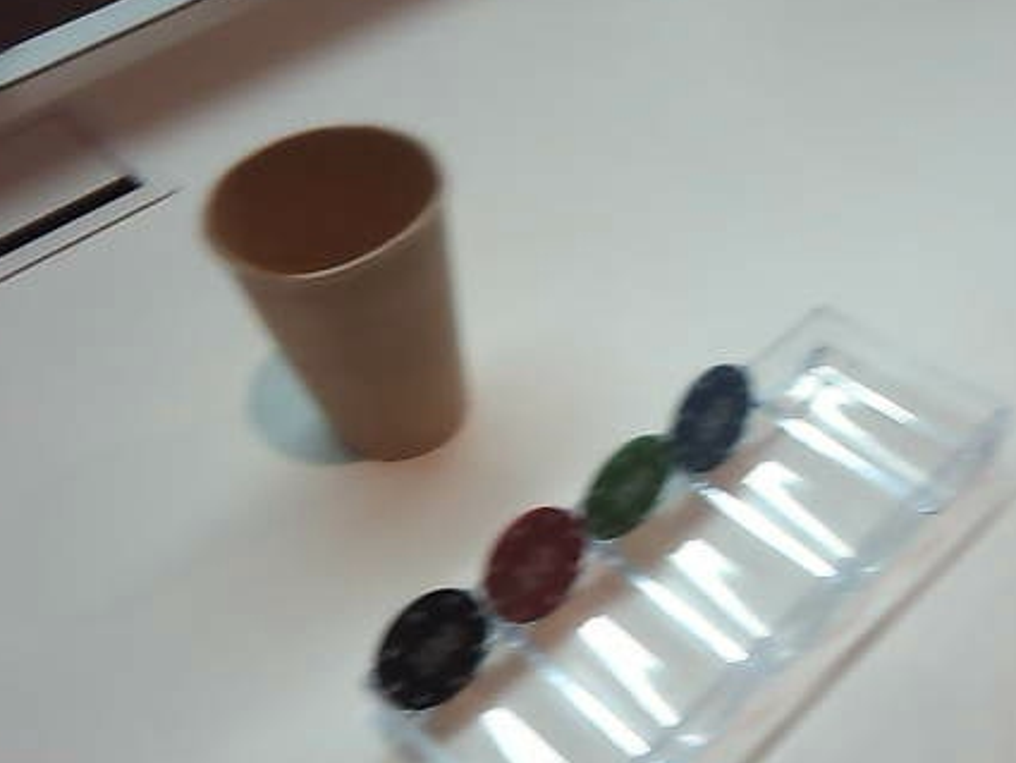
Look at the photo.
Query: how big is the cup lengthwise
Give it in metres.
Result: 0.110 m
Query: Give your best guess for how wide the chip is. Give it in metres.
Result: 0.037 m
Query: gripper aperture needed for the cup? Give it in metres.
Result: 0.061 m
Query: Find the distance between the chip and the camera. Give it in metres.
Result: 0.303 m
